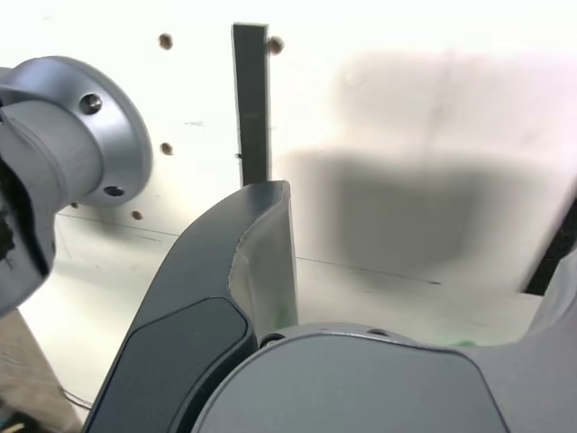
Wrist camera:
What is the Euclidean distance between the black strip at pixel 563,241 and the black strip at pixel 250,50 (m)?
0.209

